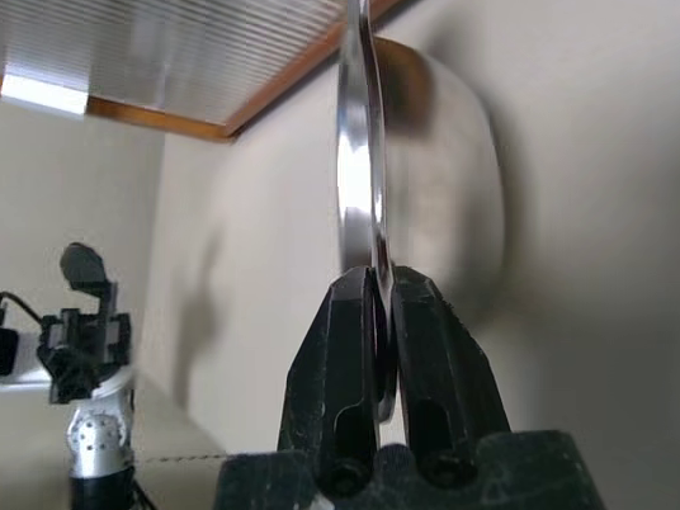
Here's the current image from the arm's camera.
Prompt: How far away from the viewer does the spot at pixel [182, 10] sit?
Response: 26.0cm

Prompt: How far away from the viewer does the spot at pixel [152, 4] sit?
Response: 25.4cm

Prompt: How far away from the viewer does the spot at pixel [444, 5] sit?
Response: 23.1cm

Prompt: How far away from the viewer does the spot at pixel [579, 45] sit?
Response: 17.2cm

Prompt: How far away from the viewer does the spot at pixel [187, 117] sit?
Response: 39.8cm

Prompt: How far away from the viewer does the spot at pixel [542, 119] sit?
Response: 18.0cm

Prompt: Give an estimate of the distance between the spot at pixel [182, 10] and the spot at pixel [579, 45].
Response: 19.8cm

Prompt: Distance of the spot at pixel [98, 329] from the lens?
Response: 39.9cm

